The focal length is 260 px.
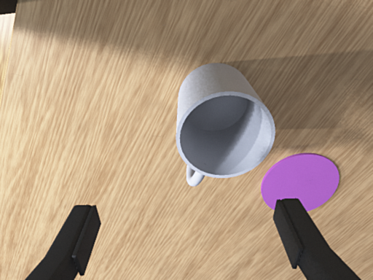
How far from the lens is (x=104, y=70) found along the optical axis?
26.6cm

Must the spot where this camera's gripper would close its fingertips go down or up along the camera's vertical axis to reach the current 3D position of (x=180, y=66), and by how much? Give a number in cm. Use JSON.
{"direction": "up", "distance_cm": 11.0}

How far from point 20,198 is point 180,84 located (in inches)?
10.70

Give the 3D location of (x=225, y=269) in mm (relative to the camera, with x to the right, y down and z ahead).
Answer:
(66, 218, 433)

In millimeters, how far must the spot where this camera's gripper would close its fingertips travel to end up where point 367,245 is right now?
423

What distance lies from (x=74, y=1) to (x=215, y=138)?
0.189 metres

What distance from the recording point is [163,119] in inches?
11.62

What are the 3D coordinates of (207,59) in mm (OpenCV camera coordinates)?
(21, -82, 262)

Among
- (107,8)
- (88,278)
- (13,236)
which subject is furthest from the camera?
(88,278)

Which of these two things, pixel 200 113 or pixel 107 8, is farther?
pixel 200 113

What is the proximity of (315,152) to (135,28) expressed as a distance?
252 mm

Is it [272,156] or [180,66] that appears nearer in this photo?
[180,66]

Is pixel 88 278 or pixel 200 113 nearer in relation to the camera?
pixel 200 113

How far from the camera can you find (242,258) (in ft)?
1.376

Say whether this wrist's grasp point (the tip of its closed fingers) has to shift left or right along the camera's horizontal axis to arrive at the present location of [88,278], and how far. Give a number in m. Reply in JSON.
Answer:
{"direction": "left", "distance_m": 0.167}

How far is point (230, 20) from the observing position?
9.62 inches

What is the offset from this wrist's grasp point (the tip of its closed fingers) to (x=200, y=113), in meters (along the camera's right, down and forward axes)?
(0.016, -0.063, 0.165)

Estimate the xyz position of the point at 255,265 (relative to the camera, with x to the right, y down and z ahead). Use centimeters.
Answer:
(11.5, 20.9, 42.9)

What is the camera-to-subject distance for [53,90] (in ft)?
0.908

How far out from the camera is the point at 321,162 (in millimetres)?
322

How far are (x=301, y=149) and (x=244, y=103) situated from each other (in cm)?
9.9

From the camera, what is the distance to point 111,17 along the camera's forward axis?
0.794 ft

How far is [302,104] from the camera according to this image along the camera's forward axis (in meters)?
0.287

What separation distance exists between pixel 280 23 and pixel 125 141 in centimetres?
20.9

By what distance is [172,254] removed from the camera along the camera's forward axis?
41.2 centimetres

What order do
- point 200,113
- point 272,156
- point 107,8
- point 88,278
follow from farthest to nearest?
point 88,278, point 272,156, point 200,113, point 107,8

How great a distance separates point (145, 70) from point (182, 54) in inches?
1.62
